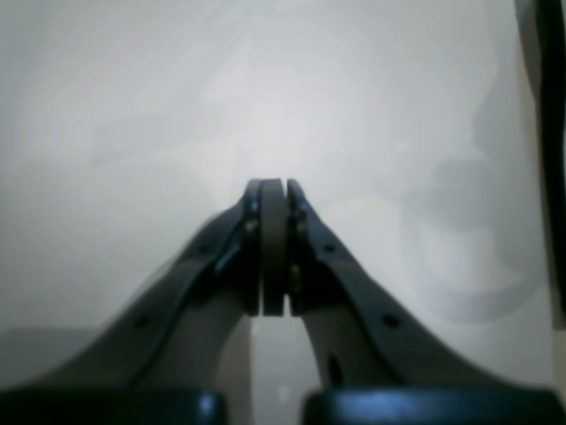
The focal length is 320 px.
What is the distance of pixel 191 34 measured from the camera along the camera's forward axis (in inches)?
5.24

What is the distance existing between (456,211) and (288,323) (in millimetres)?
99

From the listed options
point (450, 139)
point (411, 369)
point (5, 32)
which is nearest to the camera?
point (411, 369)

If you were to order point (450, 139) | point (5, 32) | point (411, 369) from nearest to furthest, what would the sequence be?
point (411, 369) < point (5, 32) < point (450, 139)

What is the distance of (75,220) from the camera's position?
4.69 inches

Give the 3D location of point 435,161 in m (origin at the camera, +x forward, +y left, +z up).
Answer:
(0.161, -0.075, 0.025)

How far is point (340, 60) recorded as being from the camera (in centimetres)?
15.0

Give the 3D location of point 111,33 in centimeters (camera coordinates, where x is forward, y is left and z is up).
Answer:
(12.5, 6.8, 7.1)

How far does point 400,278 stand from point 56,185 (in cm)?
15.0

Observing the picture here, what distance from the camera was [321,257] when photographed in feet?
0.267

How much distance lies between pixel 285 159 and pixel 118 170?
0.069 m

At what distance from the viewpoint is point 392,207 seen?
15.3 centimetres

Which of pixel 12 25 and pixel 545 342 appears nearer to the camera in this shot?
pixel 12 25

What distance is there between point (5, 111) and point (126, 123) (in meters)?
0.042

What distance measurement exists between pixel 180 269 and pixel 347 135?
4.07 inches

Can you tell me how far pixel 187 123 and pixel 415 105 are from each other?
0.358 ft

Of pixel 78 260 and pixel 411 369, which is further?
pixel 78 260

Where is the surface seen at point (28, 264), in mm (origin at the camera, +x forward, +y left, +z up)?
(115, 95, -19)

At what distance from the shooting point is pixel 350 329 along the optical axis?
2.58 inches

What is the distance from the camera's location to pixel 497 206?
16.8cm

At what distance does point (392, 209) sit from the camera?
0.503 ft

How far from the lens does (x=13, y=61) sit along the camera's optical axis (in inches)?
4.56

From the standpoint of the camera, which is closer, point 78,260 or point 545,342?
point 78,260
